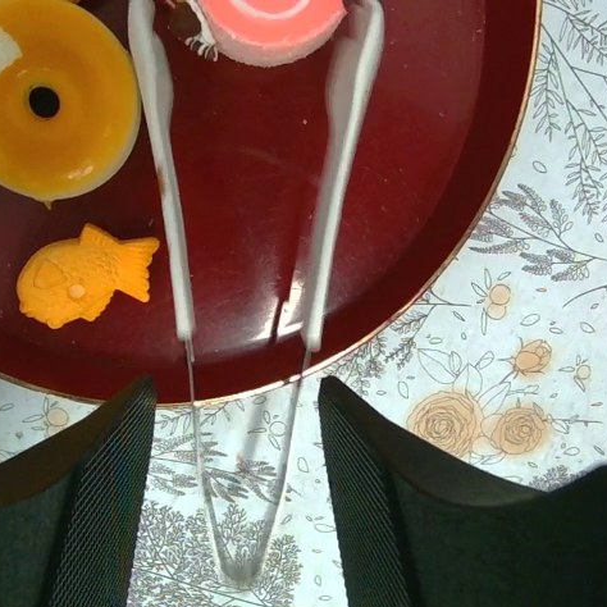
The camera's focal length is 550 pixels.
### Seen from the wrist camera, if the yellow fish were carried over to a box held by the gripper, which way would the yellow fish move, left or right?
right

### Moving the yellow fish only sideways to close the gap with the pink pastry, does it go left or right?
right

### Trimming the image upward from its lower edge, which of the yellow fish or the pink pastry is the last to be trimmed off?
the pink pastry

